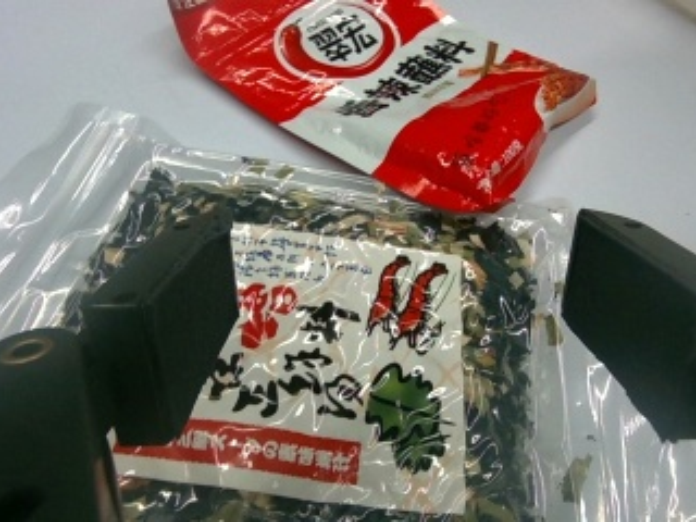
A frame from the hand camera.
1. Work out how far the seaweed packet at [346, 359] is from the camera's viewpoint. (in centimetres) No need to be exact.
17cm
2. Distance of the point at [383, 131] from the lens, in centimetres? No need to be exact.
22cm
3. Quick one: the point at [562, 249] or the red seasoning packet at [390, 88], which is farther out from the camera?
the red seasoning packet at [390, 88]
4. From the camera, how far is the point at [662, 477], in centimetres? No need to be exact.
16cm
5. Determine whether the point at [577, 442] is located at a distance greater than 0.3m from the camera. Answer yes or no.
no
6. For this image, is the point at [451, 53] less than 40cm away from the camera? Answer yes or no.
yes
